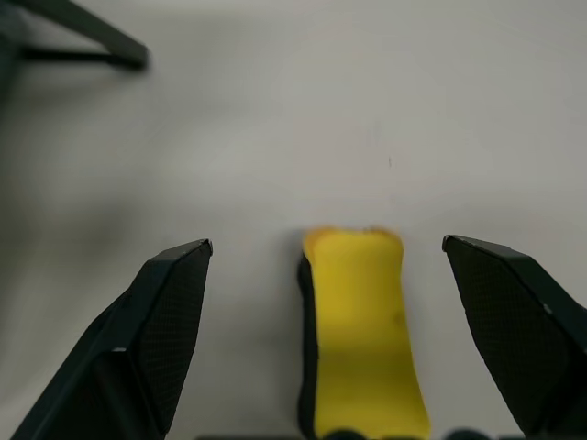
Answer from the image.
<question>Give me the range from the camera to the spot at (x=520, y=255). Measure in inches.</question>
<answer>It's roughly 3.1 inches from the lens.</answer>
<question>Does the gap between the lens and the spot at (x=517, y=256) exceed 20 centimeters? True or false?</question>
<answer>false</answer>
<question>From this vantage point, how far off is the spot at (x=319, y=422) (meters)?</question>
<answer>0.106 meters from the camera.</answer>
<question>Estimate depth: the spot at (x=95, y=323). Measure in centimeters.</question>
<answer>6.4 centimeters, roughly.</answer>
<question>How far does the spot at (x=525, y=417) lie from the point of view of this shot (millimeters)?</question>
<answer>Looks like 71 millimeters.</answer>
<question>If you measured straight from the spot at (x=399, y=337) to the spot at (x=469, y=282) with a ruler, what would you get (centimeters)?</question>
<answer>approx 4.0 centimeters</answer>
